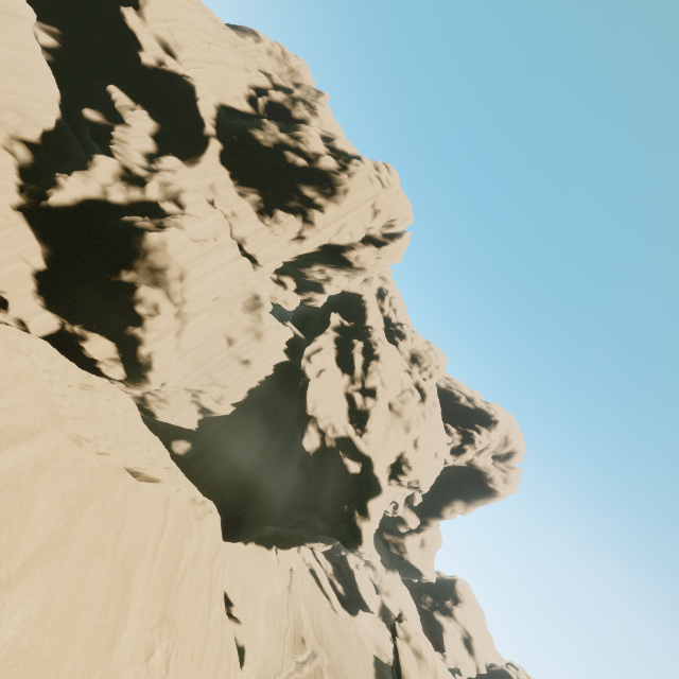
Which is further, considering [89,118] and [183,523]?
[89,118]

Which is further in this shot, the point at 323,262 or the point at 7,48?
the point at 323,262

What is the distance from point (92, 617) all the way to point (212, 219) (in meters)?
28.8

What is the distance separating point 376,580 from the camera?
7062cm

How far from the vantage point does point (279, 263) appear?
35938 millimetres

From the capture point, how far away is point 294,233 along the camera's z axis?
3406cm

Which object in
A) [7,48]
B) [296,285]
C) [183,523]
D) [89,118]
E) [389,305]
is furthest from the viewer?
[389,305]

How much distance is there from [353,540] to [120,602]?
3379cm

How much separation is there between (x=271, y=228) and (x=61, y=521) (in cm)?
3203

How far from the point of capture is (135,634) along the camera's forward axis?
4004mm

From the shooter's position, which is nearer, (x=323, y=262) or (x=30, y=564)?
(x=30, y=564)

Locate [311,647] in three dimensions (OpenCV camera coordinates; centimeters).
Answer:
(-375, 4114, 4531)

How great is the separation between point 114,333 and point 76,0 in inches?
1221

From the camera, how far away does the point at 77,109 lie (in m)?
28.4

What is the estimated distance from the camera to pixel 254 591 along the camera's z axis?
39.8 metres

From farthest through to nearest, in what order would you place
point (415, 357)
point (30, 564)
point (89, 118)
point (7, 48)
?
point (415, 357), point (89, 118), point (7, 48), point (30, 564)

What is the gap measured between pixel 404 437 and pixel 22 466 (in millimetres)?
42108

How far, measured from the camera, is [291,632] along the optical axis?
4491cm

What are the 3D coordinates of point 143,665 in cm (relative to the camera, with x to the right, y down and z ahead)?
(-231, 385, 401)

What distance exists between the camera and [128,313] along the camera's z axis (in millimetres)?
26188

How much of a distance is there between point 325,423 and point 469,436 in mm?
37848

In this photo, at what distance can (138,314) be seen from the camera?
26.0 meters

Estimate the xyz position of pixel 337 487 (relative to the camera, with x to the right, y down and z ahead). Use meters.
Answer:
(-0.16, 14.75, 33.84)
